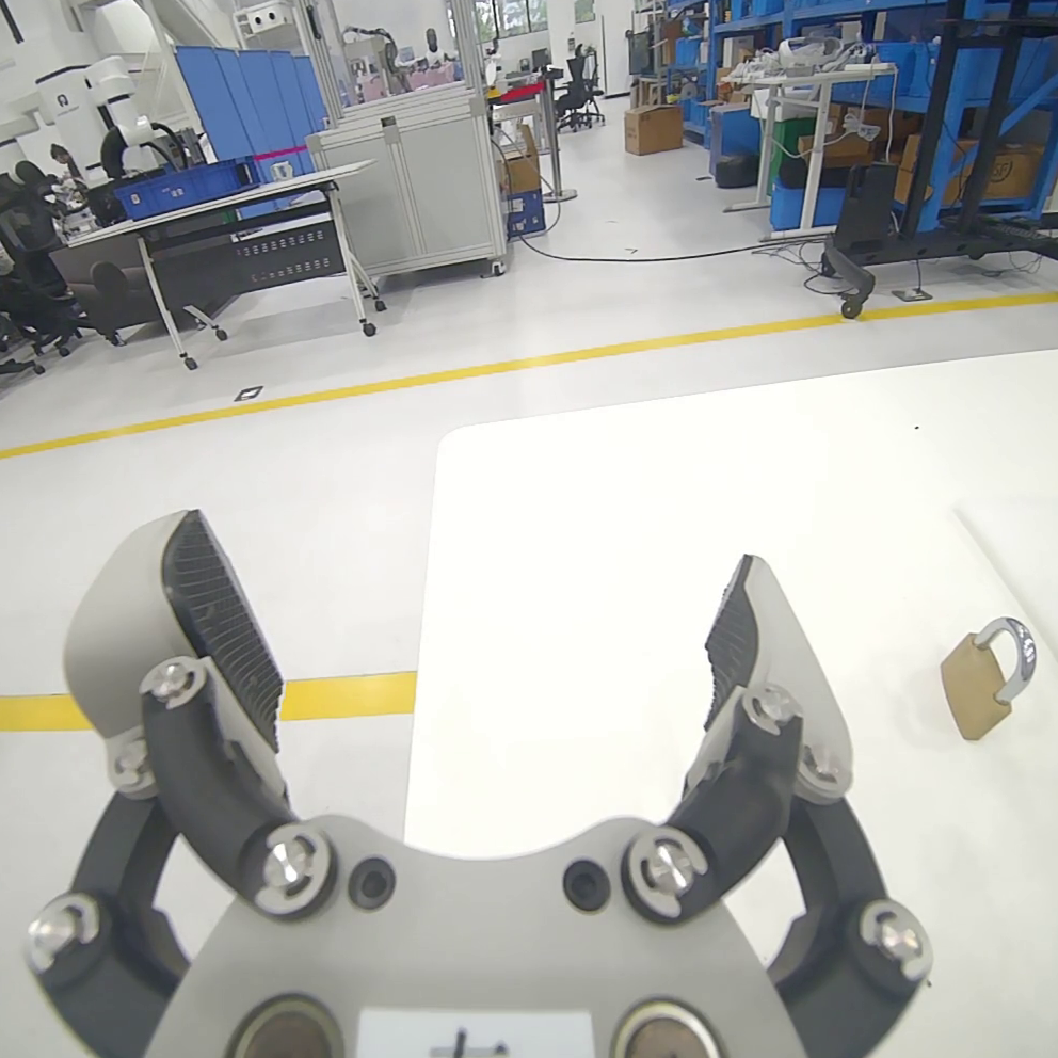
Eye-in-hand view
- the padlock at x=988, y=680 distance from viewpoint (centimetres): 23.3
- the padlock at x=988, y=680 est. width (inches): 1.5
